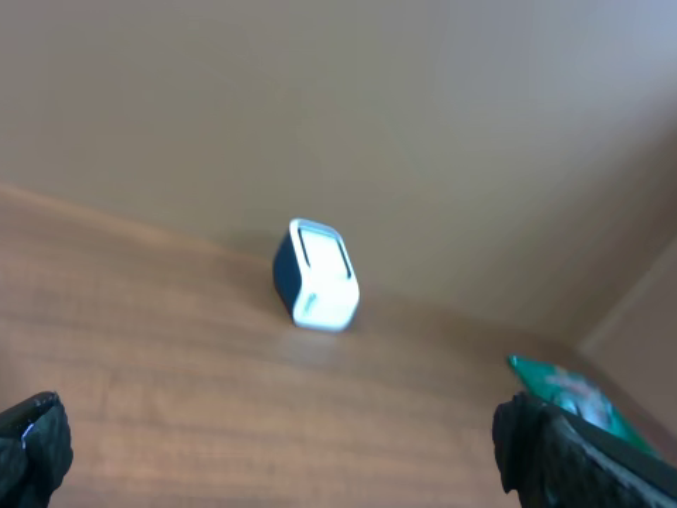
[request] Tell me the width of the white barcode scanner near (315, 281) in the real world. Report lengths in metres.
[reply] 0.105
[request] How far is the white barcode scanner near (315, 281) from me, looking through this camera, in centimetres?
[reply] 55.1
